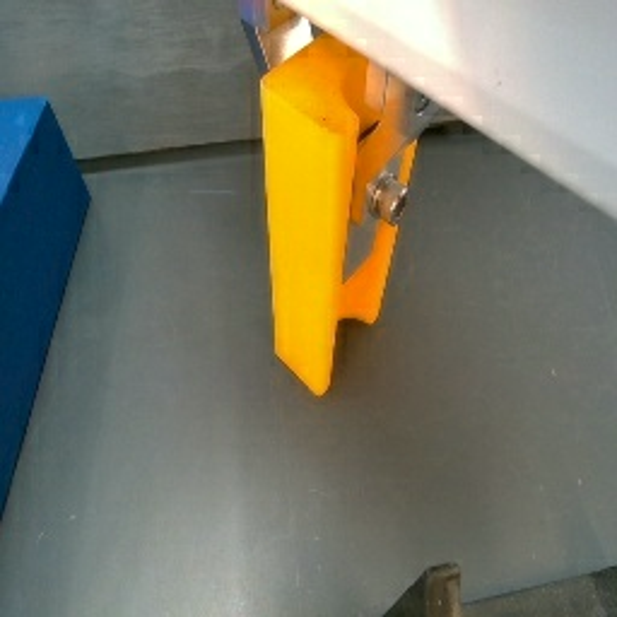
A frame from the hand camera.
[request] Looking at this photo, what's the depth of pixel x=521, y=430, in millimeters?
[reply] 159
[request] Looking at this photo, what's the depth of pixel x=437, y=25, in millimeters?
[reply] 66
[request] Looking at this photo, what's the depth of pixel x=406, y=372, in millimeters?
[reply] 173
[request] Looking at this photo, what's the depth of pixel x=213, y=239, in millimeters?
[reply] 215
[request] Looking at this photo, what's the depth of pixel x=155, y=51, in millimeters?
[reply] 233
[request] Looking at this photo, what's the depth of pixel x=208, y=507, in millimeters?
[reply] 146
